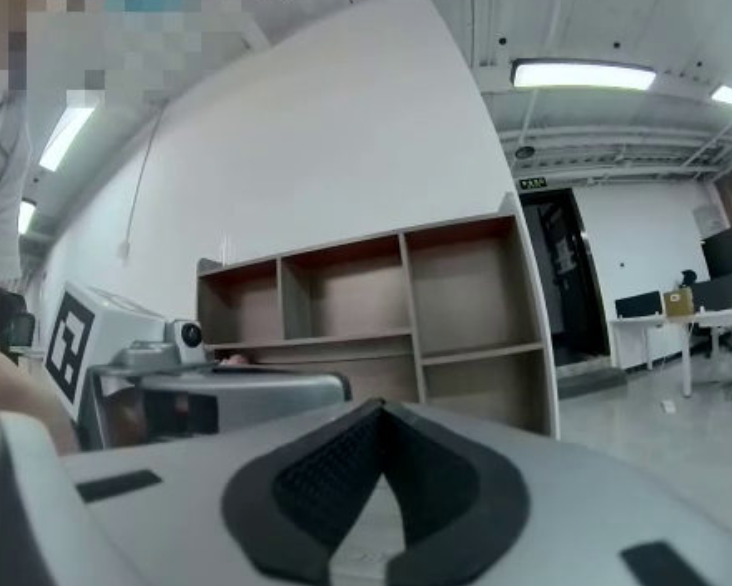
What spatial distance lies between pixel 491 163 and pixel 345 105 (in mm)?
582

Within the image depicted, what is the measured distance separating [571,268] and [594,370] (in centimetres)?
135.3

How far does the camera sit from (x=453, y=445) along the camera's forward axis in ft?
0.237

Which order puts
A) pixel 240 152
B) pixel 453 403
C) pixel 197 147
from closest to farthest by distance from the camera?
1. pixel 453 403
2. pixel 240 152
3. pixel 197 147

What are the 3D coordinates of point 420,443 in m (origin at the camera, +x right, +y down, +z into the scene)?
(0.018, 0.053, 0.079)

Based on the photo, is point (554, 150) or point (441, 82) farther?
point (554, 150)

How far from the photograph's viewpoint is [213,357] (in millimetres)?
699

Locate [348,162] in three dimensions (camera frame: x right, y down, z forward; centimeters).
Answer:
(-6.3, -42.4, 76.4)

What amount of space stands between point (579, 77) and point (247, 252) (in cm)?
213.9

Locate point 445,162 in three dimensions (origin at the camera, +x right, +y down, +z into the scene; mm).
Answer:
(228, -387, 666)

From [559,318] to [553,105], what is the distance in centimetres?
273.3

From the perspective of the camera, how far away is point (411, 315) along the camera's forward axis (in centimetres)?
49.8

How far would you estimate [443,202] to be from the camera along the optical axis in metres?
0.653

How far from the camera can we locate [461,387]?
56.8 centimetres

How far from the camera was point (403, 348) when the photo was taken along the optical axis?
1.963 ft

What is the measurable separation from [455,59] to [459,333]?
1006 mm

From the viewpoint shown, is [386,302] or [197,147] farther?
[197,147]

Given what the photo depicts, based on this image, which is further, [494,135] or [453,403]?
[494,135]

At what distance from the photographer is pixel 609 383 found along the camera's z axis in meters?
1.989

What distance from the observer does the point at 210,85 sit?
3.896 feet

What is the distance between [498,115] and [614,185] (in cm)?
230.8

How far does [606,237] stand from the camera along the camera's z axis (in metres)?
2.378

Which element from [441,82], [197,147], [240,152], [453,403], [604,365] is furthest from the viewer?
[604,365]
